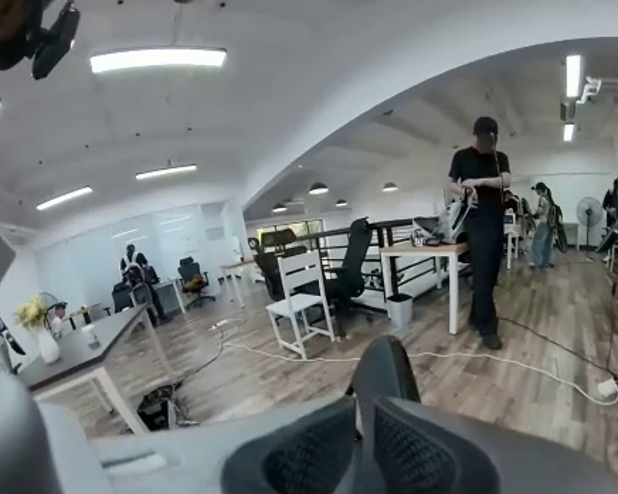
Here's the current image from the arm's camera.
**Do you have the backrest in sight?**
Yep

